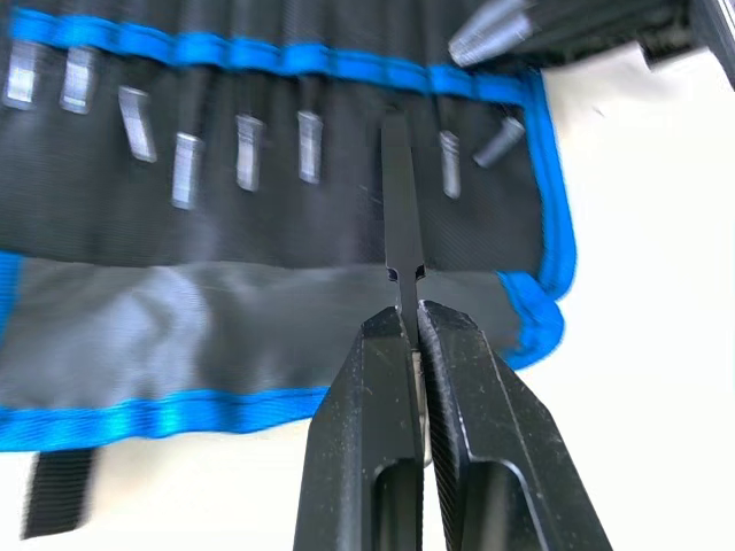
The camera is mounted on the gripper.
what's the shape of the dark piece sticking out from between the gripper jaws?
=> It's long, flat and narrow, with a small notched shoulder near the jaws.
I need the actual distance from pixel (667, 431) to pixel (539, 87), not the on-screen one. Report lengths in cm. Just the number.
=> 13.7
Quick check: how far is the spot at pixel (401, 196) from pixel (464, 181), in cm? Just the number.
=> 4.0
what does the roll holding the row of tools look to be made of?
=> Fabric, probably a woven synthetic
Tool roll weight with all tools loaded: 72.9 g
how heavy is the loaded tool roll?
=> 72.9 g
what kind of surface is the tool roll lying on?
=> It's lying on a plain, very pale surface.
